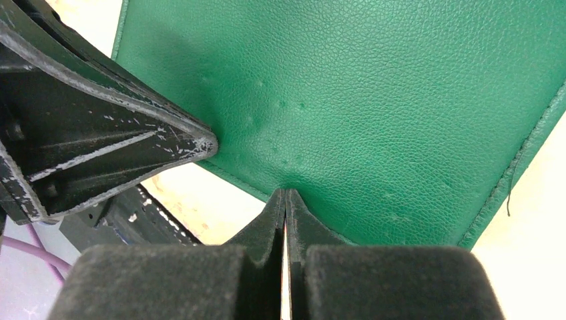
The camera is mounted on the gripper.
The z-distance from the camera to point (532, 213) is 7.5 inches.
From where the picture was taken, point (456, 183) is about 4.8 inches away.
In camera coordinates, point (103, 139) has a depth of 4.7 inches.
